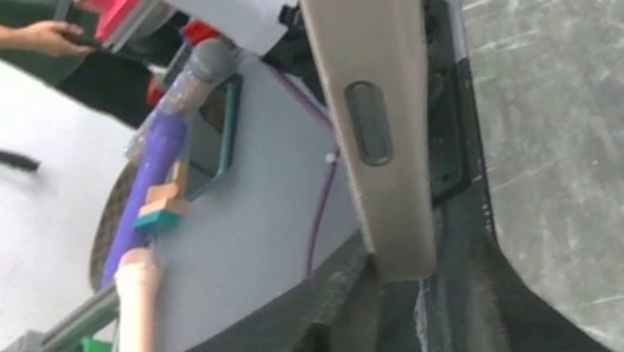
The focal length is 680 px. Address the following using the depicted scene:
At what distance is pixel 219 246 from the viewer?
75.0 centimetres

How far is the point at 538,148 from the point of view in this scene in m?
0.429

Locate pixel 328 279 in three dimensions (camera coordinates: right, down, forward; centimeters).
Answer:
(0.3, 1.7, 11.3)

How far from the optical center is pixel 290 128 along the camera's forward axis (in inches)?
28.25

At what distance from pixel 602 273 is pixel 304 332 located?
12.28 inches

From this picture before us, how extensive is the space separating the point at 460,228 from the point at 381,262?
34.1 centimetres

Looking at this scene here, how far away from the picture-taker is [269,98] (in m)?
0.788

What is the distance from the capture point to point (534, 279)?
1.290ft

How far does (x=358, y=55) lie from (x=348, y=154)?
0.065 ft

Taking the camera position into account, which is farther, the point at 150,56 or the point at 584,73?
the point at 150,56

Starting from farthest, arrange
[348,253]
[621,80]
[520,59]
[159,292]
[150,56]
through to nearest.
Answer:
[150,56]
[159,292]
[520,59]
[621,80]
[348,253]

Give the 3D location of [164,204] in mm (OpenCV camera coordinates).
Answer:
(-172, 34, 866)

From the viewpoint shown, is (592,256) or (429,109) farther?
(429,109)

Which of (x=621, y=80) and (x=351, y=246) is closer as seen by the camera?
(x=351, y=246)

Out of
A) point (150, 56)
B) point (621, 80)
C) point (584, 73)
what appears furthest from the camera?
point (150, 56)

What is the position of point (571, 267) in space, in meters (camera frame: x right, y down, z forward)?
(0.150, 0.053, 0.373)

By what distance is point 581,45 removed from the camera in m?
0.430

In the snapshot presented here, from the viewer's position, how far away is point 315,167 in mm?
647

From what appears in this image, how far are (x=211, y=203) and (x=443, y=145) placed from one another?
0.378 metres

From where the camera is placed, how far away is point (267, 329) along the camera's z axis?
9.3 centimetres

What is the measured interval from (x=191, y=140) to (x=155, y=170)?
7.1 centimetres

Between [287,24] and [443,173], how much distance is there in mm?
152

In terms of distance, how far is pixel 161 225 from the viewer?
0.881 meters
